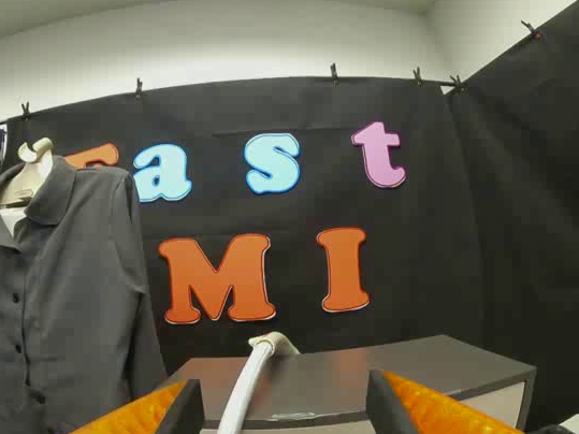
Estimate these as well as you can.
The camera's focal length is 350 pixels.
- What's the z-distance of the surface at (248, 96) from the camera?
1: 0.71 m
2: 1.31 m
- 2: 1.31 m
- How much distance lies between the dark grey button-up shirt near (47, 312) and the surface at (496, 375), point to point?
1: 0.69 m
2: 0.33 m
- 1: 0.69 m
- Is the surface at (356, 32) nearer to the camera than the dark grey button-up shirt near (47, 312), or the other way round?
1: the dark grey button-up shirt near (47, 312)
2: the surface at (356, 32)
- 1: the dark grey button-up shirt near (47, 312)
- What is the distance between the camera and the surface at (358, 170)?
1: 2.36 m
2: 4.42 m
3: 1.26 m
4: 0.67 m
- 3: 1.26 m
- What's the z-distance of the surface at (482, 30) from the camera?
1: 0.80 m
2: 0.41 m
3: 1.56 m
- 3: 1.56 m
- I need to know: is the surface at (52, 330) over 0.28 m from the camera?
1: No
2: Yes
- 2: Yes
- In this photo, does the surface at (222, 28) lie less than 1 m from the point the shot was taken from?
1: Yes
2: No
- 2: No
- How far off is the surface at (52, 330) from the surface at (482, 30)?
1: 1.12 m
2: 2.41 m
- 2: 2.41 m
